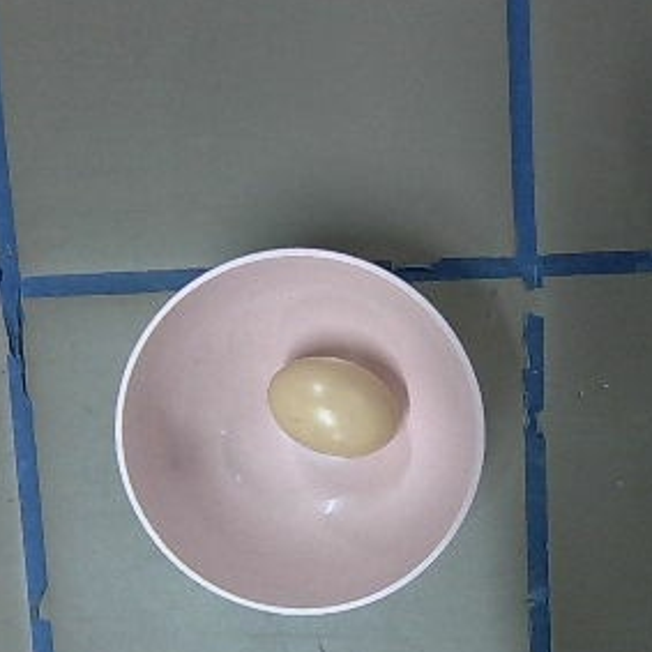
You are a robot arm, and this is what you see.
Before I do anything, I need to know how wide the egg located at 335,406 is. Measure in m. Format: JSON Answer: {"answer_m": 0.041}
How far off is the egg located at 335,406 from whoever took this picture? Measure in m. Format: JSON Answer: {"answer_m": 0.459}
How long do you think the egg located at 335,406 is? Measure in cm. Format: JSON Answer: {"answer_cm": 5.8}
